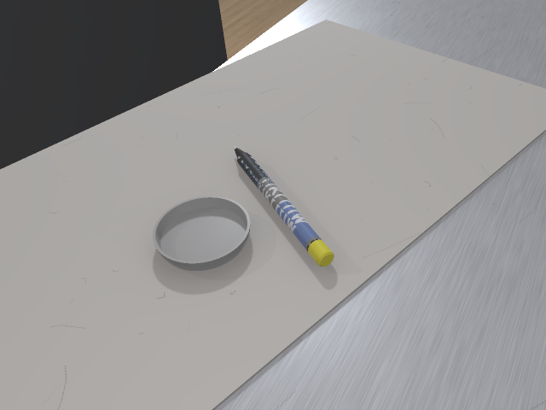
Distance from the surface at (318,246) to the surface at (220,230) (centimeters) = 6.3 cm
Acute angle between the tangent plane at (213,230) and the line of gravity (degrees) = 90°
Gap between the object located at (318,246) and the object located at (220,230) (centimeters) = 1.7 cm
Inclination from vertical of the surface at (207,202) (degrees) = 15°
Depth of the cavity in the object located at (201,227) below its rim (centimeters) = 0.7 cm
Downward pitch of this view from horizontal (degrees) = 40°
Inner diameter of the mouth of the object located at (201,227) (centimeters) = 5.4 cm
